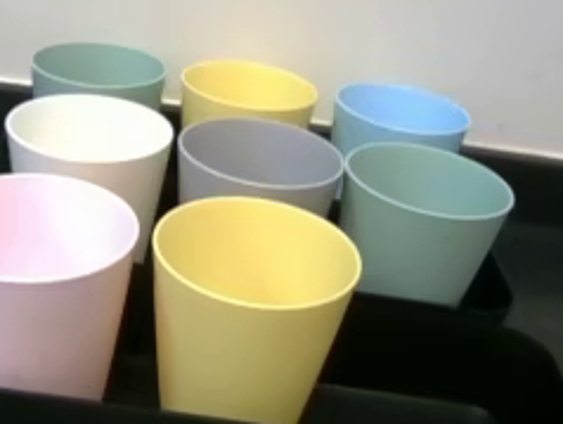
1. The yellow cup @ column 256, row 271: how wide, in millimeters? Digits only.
64
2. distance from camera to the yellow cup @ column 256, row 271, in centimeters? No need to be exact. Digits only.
32
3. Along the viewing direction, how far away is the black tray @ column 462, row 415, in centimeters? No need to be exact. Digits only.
35
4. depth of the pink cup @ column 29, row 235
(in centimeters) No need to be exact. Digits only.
31
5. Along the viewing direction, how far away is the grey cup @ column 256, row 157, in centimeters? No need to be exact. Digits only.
39
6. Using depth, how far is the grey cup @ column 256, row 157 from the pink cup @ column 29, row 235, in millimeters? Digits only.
132
